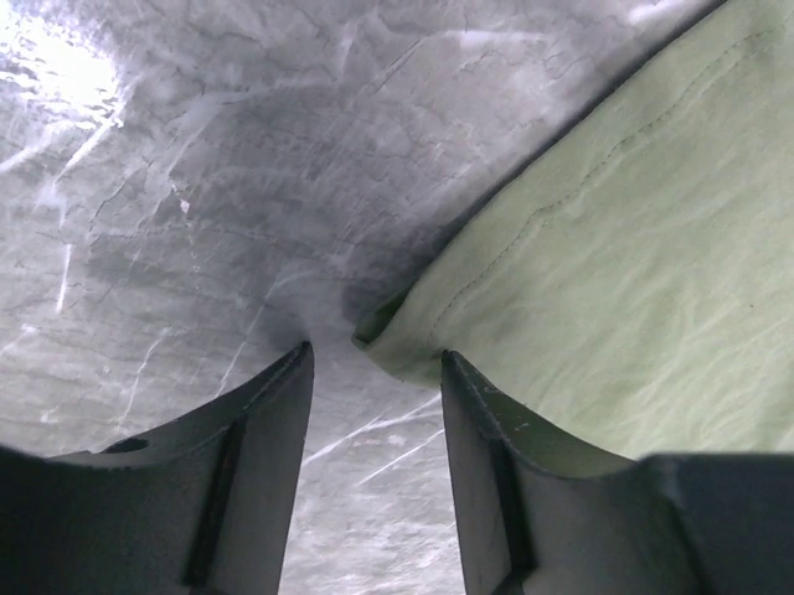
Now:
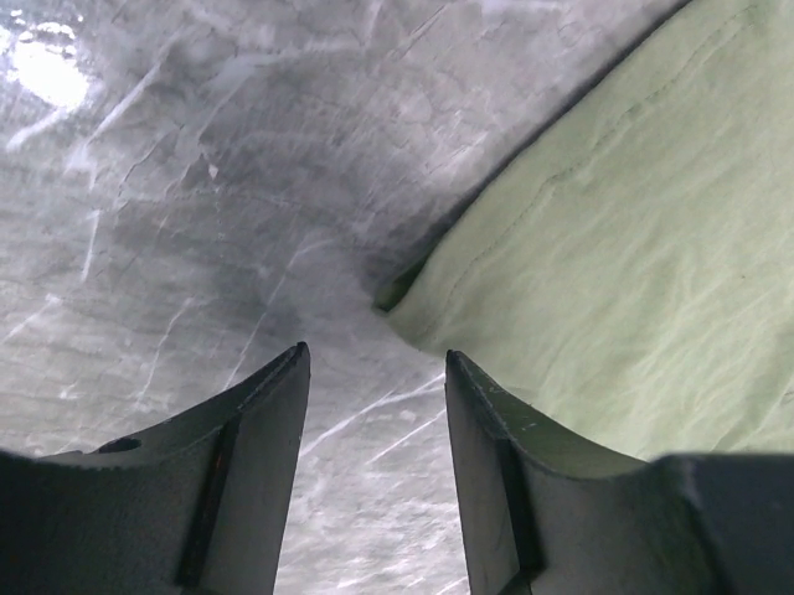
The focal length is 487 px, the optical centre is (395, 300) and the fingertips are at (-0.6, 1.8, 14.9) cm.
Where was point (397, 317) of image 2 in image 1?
[380, 347]
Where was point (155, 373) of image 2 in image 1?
[135, 399]
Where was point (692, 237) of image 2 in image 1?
[695, 267]
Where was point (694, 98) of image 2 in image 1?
[692, 129]
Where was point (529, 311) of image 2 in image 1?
[519, 342]
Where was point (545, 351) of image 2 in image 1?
[537, 380]
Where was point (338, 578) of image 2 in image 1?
[329, 593]
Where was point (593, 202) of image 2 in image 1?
[585, 234]
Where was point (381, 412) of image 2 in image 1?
[368, 436]
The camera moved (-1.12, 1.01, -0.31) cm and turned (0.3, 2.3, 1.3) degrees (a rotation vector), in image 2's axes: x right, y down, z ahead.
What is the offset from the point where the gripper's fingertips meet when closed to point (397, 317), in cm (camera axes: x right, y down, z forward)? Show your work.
In image 1: (380, 347)
Lens distortion: small
With the camera's turn undone = (380, 347) rotated by (-0.3, -2.3, -1.3) degrees = (361, 350)
Disparity in x = 361 - 397 = -36 px
Pixels from centre = 361 - 395 = -34 px
Depth = (focal length * move right - pixels from centre * move ahead) / disparity = (487 * (-1.12) - (-34) * (-0.31)) / (-36) = (-545.44 - 10.54) / (-36) = -555.98 / (-36) = 15.4 cm
Right of the camera = (x - centre x) * depth / focal length = (397 - 395) * 15.4 / 487 = 0.1 cm
Down from the camera = (y - centre y) * depth / focal length = (317 - 300) * 15.4 / 487 = 0.5 cm
Offset = (right, down, depth) - fingertips = (0.1, 0.5, 15.4) - (-0.6, 1.8, 14.9) = (0.7, -1.3, 0.5) cm
If I closed now, would that point be between the fingertips? maybe
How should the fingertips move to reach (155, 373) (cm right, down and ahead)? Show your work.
In image 1: (135, 399)
Lens distortion: small
With the camera's turn undone = (135, 399) rotated by (-0.3, -2.3, -1.3) degrees = (111, 410)
Disparity in x = 111 - 155 = -44 px
Pixels from centre = 111 - 395 = -284 px
Depth = (focal length * move right - pixels from centre * move ahead) / disparity = (487 * (-1.12) - (-284) * (-0.31)) / (-44) = (-545.44 - 88.04) / (-44) = -633.48 / (-44) = 14.4 cm
Right of the camera = (x - centre x) * depth / focal length = (155 - 395) * 14.4 / 487 = -7.1 cm
Down from the camera = (y - centre y) * depth / focal length = (373 - 300) * 14.4 / 487 = 2.2 cm
Offset = (right, down, depth) - fingertips = (-7.1, 2.2, 14.4) - (-0.6, 1.8, 14.9) = (-6.5, 0.4, -0.5) cm
If I closed now, would that point be between the fingertips? no
